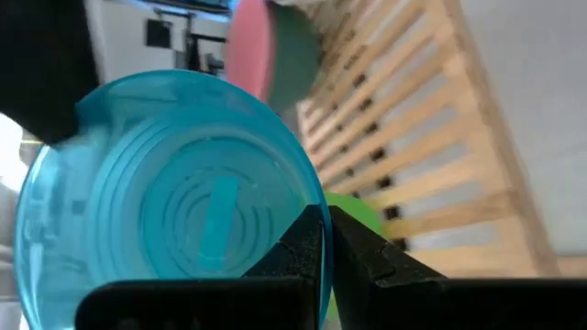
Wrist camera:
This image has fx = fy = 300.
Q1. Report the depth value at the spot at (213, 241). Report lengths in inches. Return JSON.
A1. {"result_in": 5.3}

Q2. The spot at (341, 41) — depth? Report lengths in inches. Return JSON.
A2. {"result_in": 12.2}

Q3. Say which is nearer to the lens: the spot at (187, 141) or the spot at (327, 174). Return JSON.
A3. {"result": "spot at (187, 141)"}

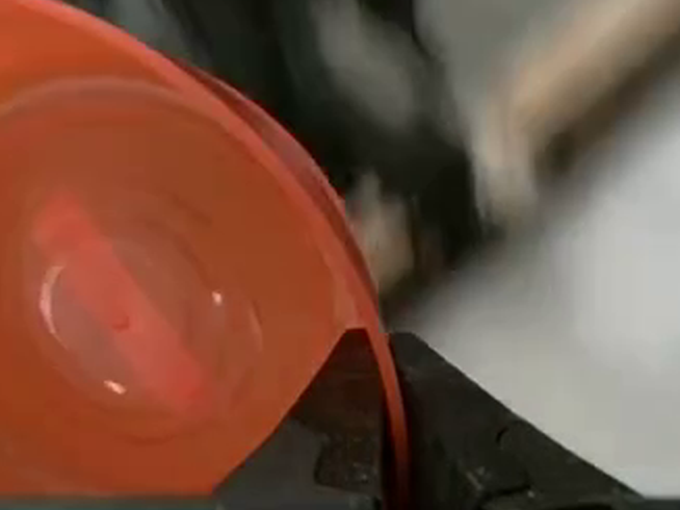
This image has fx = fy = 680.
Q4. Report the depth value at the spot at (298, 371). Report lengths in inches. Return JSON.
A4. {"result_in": 5.6}

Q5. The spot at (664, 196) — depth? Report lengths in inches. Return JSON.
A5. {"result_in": 20.7}

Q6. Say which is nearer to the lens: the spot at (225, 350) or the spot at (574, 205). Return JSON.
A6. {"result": "spot at (225, 350)"}

